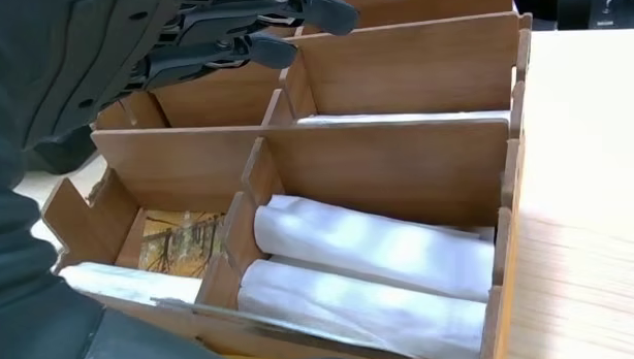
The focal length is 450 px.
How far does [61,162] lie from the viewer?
1.360 ft

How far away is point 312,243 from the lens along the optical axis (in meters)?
0.179

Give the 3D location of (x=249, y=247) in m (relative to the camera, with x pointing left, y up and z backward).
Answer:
(0.028, -0.028, -0.187)

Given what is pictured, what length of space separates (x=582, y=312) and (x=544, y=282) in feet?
0.071

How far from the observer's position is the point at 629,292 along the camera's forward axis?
0.192 m

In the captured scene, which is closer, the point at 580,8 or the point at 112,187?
the point at 112,187

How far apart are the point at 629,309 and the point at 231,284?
0.568 ft

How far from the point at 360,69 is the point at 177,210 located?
12.5cm

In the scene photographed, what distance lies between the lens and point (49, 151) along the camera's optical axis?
405mm

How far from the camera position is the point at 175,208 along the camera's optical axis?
245 mm

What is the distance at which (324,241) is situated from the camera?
0.178 meters

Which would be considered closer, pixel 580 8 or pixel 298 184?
pixel 298 184

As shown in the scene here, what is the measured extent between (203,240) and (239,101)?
0.242 feet

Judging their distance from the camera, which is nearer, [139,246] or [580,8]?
[139,246]

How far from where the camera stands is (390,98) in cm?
19.8

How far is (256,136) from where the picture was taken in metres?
0.188

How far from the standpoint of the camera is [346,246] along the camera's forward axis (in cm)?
17.4

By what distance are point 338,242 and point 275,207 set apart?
33 millimetres

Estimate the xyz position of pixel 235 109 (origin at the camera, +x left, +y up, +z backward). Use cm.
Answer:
(4.2, 3.6, -23.8)

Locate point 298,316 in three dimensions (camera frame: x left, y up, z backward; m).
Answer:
(0.007, -0.052, -0.169)
